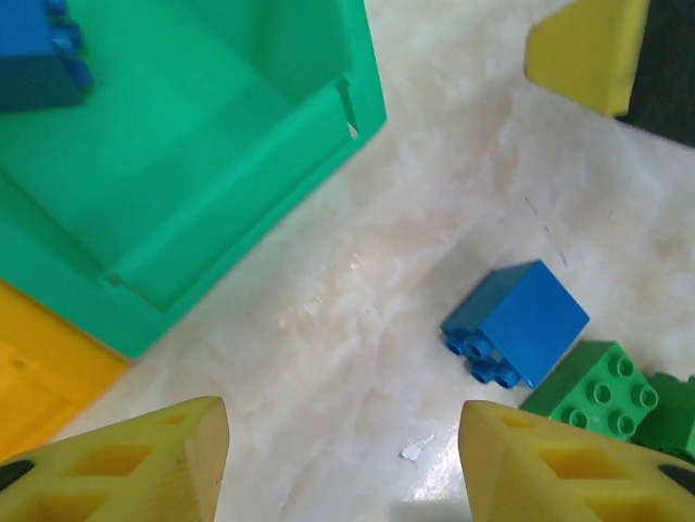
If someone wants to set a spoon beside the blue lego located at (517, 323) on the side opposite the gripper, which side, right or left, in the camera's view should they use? right
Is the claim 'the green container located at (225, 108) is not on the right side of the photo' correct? yes
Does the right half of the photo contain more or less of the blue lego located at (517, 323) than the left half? more
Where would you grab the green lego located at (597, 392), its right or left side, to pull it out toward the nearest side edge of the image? right
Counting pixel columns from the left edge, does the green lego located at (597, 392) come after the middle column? yes
